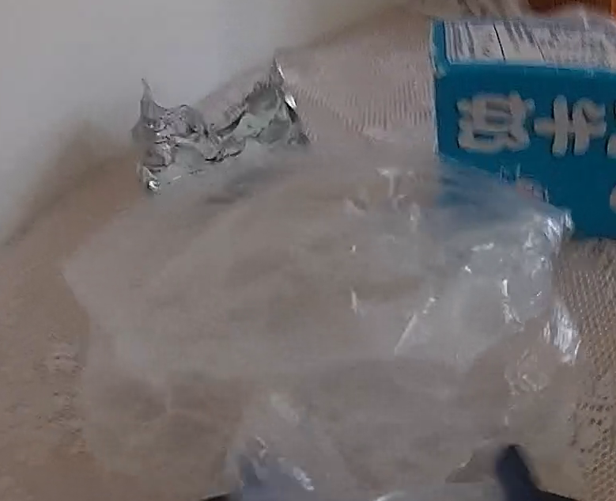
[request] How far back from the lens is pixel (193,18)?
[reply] 241 millimetres
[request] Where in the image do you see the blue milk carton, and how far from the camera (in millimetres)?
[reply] (577,145), 123 millimetres
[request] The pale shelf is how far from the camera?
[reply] No pale shelf in this image
